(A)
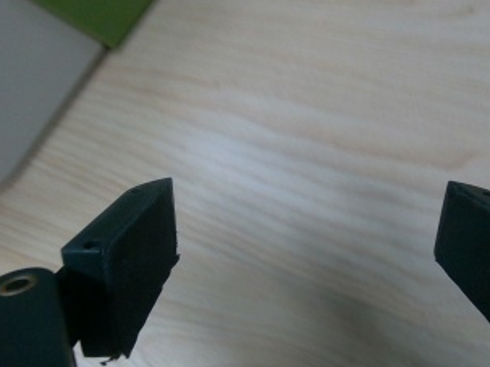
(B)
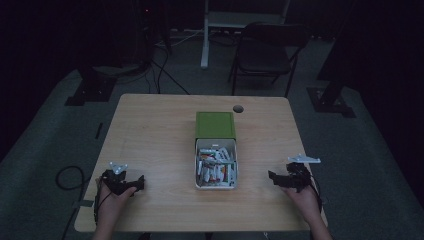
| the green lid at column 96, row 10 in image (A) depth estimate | 196 millimeters |
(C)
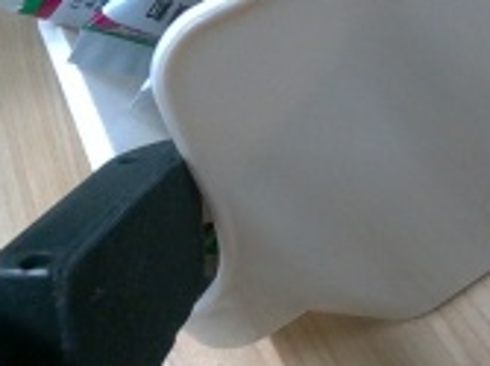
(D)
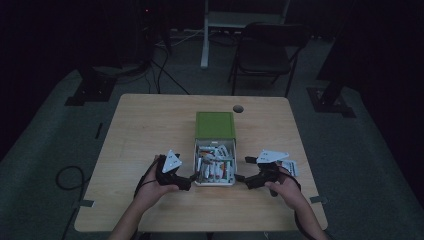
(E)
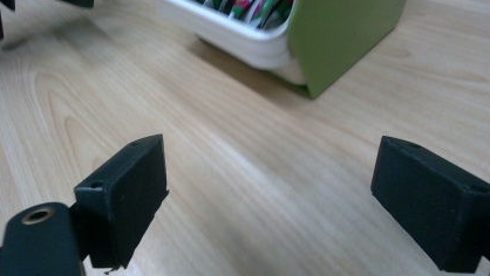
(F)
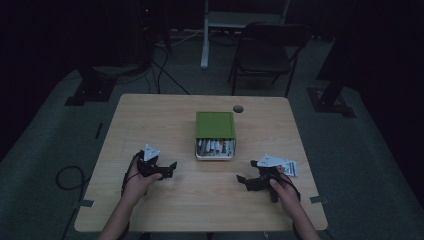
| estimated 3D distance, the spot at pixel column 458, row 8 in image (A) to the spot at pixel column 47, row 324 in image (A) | 240 millimeters |
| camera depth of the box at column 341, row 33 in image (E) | 153 millimeters |
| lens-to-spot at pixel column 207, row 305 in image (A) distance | 146 millimeters |
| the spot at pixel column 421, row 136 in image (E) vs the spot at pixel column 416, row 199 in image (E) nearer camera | the spot at pixel column 416, row 199 in image (E) |
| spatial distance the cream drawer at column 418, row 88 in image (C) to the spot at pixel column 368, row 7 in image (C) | 18 millimeters |
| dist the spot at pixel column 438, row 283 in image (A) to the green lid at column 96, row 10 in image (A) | 215 millimeters |
